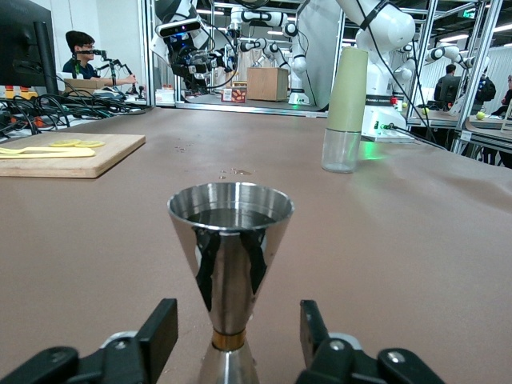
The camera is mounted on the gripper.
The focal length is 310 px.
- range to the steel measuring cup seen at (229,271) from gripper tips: 7 centimetres
